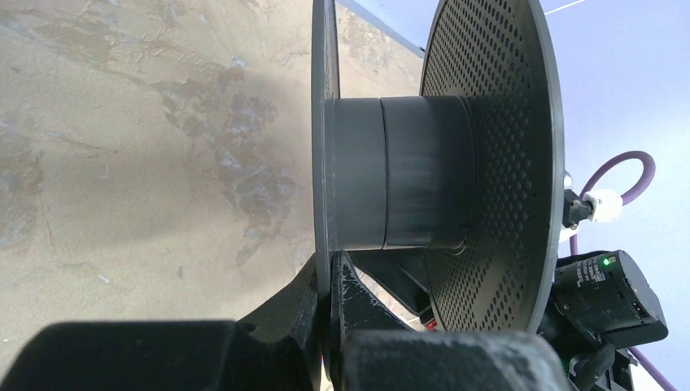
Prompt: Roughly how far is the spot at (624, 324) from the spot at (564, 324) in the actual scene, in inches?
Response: The distance separating the spot at (624, 324) and the spot at (564, 324) is roughly 1.8 inches.

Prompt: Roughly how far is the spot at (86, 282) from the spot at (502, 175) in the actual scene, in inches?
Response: The distance separating the spot at (86, 282) and the spot at (502, 175) is roughly 10.1 inches.

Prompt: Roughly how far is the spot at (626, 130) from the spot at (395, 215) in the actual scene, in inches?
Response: The distance separating the spot at (626, 130) and the spot at (395, 215) is roughly 27.9 inches.

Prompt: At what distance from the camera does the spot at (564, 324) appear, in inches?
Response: The spot at (564, 324) appears at a camera distance of 11.9 inches.

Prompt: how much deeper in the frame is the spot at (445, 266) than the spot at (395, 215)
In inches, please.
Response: The front-to-back separation from the spot at (395, 215) back to the spot at (445, 266) is 1.4 inches.

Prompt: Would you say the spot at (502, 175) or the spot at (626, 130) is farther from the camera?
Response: Depth comparison of the spot at (502, 175) and the spot at (626, 130): the farther is the spot at (626, 130).

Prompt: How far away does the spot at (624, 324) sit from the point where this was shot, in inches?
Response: Measured from the camera, the spot at (624, 324) is 10.4 inches away.

